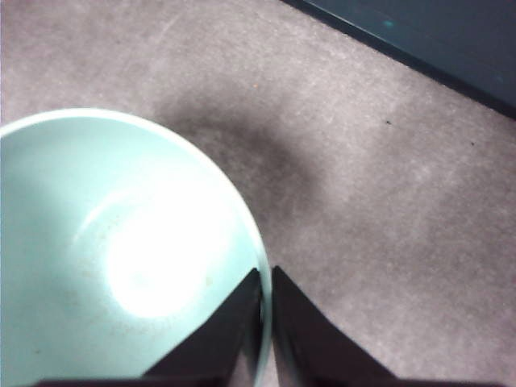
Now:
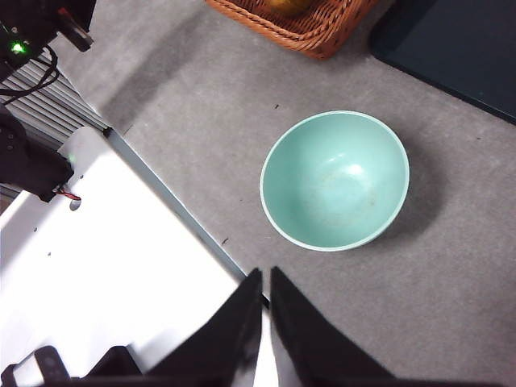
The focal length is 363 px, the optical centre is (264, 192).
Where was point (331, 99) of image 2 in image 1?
[97, 45]
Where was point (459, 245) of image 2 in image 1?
[370, 347]
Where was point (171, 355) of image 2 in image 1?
on the gripper
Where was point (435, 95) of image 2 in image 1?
[301, 29]
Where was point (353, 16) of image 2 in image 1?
out of view
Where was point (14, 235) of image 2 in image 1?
out of view
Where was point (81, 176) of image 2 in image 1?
out of view
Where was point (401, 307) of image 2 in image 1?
out of view
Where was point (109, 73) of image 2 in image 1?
out of view
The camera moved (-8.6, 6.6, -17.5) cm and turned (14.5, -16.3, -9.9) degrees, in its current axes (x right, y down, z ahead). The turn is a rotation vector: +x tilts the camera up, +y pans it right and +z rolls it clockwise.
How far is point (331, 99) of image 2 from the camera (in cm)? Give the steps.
Same point in image 1: (97, 45)
Lens distortion: small
Corrected for the turn = (97, 45) rotated by (-14.5, 16.3, 9.9) degrees = (233, 136)
Shift in x = 233 − 331 = -98 px
Pixels from centre = 233 − 264 = -31 px
Depth = (focal length × move right − pixels from centre × move ahead) / shift = (363 × (-8.6) − (-31) × (-17.5)) / (-98) = (-3121.8 − 542.5) / (-98) = -3664.3 / (-98) = 37.4 cm
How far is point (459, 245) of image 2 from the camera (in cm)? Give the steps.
Same point in image 1: (370, 347)
Lens distortion: small
Corrected for the turn = (370, 347) rotated by (-14.5, 16.3, 9.9) degrees = (480, 540)
Shift in y = 540 − 245 = 295 px
Pixels from centre = 540 − 192 = 348 px
Depth = (focal length × move down − pixels from centre × move ahead) / shift = (363 × 6.6 − 348 × (-17.5)) / 295 = (2395.8 − (-6090)) / 295 = 8485.8 / 295 = 28.8 cm
